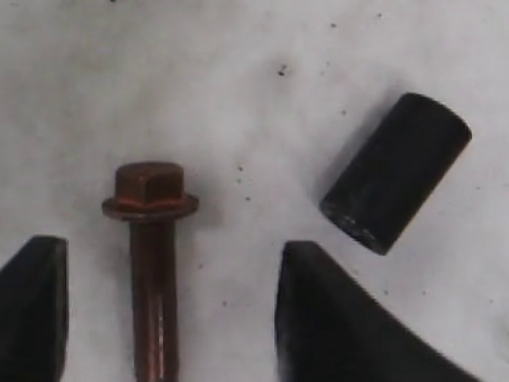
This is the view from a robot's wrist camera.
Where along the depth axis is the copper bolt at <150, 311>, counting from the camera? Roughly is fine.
14 centimeters, roughly.
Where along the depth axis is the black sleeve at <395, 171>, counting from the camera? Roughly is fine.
14 centimeters, roughly.
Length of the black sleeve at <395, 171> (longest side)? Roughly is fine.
Roughly 4 centimeters at its longest.
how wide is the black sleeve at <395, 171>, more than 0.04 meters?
No.
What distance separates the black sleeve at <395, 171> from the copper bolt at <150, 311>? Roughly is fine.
My estimate is 6 centimeters.
